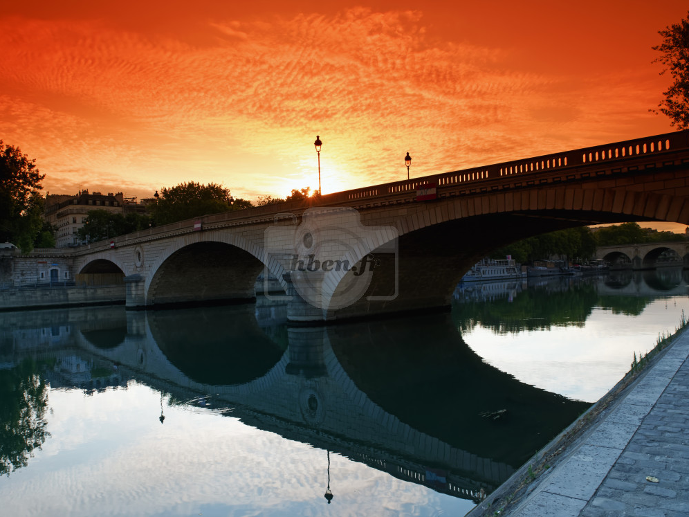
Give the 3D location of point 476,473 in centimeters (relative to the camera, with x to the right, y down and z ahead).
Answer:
(207, 338, 860)

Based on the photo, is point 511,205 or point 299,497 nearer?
point 299,497

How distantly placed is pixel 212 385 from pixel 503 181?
1190 cm

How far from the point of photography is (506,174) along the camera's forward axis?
19144mm

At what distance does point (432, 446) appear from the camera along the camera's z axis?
10.0m

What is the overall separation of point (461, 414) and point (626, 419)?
5880 mm

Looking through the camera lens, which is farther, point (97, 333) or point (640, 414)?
point (97, 333)

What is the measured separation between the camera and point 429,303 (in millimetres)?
32603

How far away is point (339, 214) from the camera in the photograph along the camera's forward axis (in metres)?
25.7

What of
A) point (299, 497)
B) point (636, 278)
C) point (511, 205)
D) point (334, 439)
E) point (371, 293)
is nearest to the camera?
point (299, 497)

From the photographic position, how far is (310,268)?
2672 cm

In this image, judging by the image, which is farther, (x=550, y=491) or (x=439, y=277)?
(x=439, y=277)

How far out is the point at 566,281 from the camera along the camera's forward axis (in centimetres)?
7546

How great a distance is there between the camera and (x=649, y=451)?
5240 mm

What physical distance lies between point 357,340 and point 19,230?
3956 centimetres

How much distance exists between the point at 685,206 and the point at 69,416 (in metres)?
16.6

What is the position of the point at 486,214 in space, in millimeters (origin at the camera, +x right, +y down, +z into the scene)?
(5221, -1603, 20086)

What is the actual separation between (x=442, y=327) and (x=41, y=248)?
47455 millimetres

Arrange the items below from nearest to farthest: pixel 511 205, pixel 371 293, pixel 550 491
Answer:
pixel 550 491 < pixel 511 205 < pixel 371 293

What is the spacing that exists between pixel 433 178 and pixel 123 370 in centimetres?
1363

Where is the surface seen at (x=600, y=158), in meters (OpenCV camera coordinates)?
(7.73, -3.03, 16.57)

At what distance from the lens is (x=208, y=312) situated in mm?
39799

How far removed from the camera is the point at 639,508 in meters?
4.03
